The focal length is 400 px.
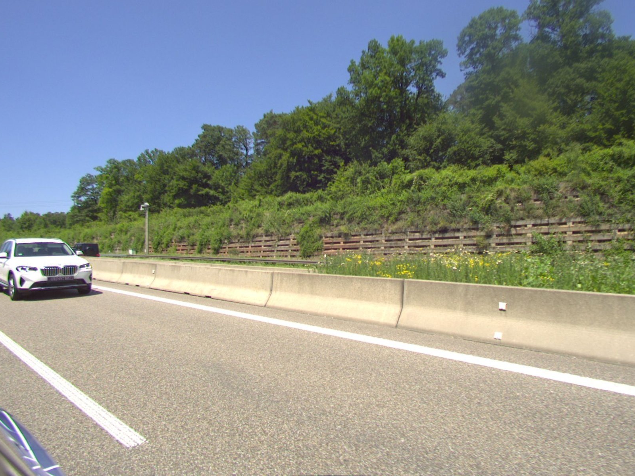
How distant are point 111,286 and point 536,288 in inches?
554

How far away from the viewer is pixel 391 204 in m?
34.9

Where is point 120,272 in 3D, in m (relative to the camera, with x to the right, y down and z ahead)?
(-7.50, 1.29, 15.39)

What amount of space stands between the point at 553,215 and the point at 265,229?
96.3 ft

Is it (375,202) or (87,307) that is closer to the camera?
(87,307)

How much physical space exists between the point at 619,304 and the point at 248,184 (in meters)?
75.3

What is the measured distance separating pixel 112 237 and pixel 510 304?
282 feet

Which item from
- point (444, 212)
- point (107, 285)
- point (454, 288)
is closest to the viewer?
point (454, 288)

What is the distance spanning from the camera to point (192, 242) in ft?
186

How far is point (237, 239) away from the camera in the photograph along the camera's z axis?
49.8 metres

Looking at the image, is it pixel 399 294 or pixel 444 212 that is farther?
pixel 444 212

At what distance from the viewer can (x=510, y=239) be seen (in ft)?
89.0

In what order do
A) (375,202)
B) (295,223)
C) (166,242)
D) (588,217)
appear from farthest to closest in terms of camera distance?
(166,242) → (295,223) → (375,202) → (588,217)

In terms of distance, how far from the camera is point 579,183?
24984 mm

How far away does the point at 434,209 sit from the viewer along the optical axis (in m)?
32.0

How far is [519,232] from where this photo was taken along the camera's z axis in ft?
88.0

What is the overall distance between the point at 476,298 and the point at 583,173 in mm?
24912

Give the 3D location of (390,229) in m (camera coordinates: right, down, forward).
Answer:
(6.35, -0.68, 34.09)

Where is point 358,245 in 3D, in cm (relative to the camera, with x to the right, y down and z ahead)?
(378, 69, 3628)

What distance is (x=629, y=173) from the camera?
23284mm

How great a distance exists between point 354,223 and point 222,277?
27743mm

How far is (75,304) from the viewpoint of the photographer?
407 inches

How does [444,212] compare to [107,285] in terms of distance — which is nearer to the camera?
[107,285]
